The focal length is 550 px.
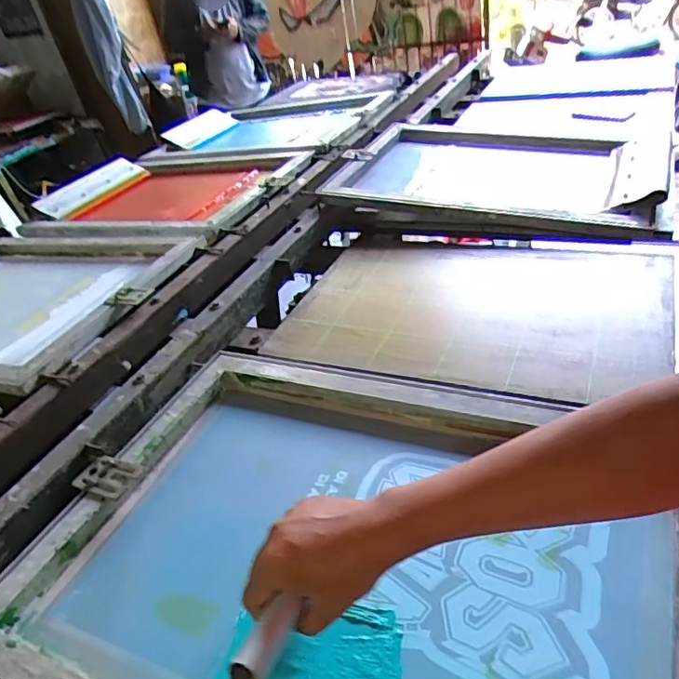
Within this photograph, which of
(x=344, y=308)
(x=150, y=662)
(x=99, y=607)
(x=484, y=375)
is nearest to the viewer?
(x=150, y=662)

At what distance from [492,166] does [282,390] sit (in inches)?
36.99

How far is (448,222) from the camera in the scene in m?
1.107

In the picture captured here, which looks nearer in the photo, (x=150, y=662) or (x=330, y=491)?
(x=150, y=662)

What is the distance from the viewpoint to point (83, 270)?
3.884ft

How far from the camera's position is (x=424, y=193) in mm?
1210

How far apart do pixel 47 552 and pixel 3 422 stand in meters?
0.228

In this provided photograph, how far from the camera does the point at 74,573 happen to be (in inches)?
23.90

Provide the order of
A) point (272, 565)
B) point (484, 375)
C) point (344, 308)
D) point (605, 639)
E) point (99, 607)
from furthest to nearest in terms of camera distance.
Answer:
1. point (344, 308)
2. point (484, 375)
3. point (99, 607)
4. point (605, 639)
5. point (272, 565)

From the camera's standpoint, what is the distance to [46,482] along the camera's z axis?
26.33 inches

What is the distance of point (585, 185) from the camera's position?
1362mm

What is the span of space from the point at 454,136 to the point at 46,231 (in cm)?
102.3

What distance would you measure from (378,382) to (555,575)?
315 mm

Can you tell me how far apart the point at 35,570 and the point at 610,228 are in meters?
1.018

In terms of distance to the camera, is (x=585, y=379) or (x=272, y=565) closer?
(x=272, y=565)

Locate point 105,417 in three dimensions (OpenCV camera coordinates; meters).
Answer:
(-0.309, 0.104, 0.743)

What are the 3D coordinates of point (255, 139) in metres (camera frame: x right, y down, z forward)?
(-0.271, -0.649, 1.818)

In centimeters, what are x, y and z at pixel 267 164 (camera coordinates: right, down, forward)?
(-19.5, -48.0, 152.6)

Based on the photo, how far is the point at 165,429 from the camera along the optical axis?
0.724 meters

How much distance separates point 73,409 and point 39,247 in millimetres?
666

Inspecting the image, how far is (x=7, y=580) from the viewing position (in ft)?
1.894

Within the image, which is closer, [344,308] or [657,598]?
[657,598]

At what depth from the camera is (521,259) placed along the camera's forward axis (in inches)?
37.17
